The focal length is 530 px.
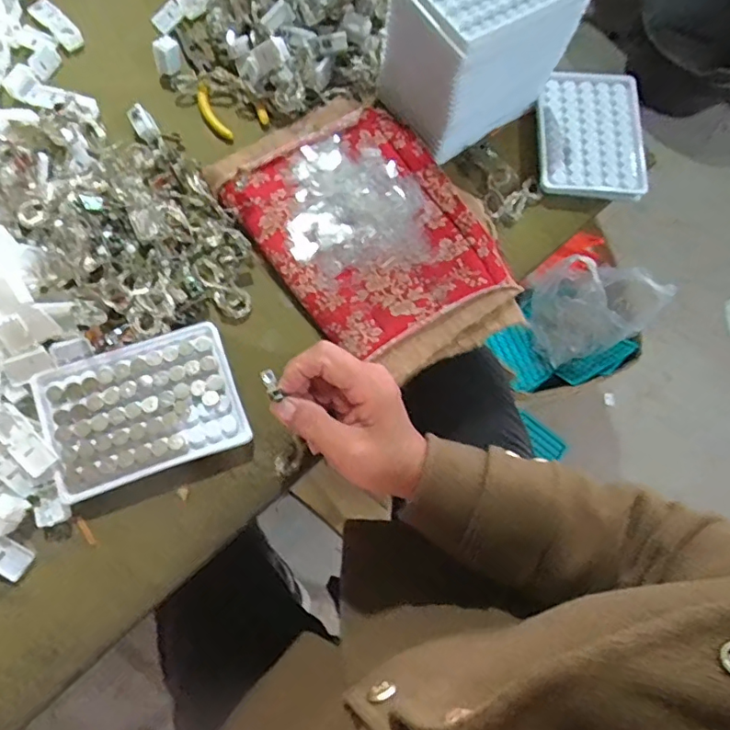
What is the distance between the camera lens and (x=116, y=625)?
348 mm

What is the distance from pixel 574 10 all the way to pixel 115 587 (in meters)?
0.523

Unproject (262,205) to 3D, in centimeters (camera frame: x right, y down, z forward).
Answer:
(-8.1, -12.7, 42.3)

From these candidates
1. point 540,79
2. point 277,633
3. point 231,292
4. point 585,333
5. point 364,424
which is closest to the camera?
point 364,424

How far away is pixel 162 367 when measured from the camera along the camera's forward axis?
0.383 m

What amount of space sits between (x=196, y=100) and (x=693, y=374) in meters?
1.149

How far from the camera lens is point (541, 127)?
1.575ft

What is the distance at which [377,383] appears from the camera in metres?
0.335

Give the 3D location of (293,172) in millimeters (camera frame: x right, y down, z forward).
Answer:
(-59, -159, 439)

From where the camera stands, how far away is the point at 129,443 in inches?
14.39

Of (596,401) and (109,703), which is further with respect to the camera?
(596,401)

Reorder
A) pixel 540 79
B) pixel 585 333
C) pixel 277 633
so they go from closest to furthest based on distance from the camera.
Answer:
pixel 540 79 < pixel 277 633 < pixel 585 333

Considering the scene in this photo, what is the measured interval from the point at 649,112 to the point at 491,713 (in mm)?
1557

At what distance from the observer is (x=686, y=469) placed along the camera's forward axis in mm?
1194

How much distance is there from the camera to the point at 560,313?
33.20 inches

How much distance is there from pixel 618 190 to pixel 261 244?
0.311 m

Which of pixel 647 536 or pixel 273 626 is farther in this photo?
pixel 273 626

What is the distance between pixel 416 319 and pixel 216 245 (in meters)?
0.169

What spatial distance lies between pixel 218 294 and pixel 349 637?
28.2 centimetres

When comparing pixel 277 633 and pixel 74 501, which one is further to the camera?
pixel 277 633

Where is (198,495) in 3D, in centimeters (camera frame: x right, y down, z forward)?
(-11.8, 9.2, 37.7)

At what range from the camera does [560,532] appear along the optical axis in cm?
35.6

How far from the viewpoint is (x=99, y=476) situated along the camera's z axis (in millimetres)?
358
